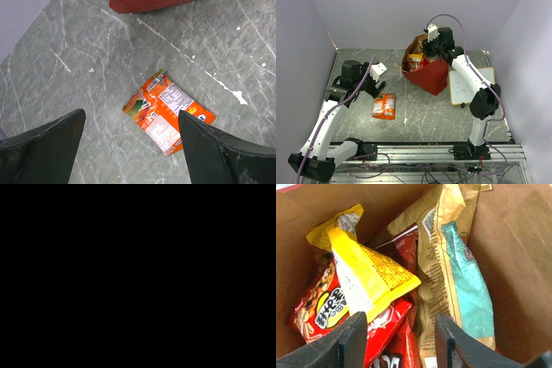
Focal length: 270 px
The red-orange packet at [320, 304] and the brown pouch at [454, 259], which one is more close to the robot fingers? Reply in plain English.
The brown pouch is the nearer one.
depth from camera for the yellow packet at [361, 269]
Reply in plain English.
It's 22.7 centimetres away.
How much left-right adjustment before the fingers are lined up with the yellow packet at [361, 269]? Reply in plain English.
3.9 centimetres left, approximately.
